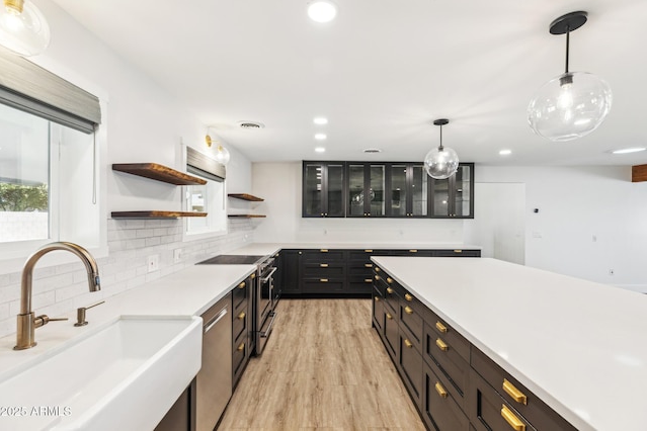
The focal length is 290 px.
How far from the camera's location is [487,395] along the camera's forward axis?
3.73 ft

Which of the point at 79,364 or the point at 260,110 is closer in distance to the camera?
the point at 79,364

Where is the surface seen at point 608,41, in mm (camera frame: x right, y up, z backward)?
(1647, 1006, -1689)

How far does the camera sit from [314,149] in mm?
4451

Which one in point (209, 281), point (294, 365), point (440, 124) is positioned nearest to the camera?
point (209, 281)

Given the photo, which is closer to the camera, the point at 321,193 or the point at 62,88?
the point at 62,88

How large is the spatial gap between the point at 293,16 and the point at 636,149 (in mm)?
5471

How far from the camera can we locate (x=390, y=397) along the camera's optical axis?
223 centimetres

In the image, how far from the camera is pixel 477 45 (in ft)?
5.63

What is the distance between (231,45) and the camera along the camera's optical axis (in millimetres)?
1735

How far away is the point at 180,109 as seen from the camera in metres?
2.65

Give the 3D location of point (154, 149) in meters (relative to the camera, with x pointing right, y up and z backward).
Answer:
(-1.31, 0.51, -2.25)

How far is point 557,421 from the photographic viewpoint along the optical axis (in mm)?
797

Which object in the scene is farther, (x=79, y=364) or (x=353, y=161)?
(x=353, y=161)

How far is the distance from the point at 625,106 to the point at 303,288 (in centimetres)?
444

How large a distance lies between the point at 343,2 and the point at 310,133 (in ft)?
7.30

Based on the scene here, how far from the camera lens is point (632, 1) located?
1.36 meters

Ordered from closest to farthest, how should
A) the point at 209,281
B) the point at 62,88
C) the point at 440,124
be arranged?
the point at 62,88 → the point at 209,281 → the point at 440,124

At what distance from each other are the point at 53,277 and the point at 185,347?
0.78 m

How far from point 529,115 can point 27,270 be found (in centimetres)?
240

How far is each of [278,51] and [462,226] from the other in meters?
5.00

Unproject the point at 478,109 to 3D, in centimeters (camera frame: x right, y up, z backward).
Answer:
(147, 101, -278)

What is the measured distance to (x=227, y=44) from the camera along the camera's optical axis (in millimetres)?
1726
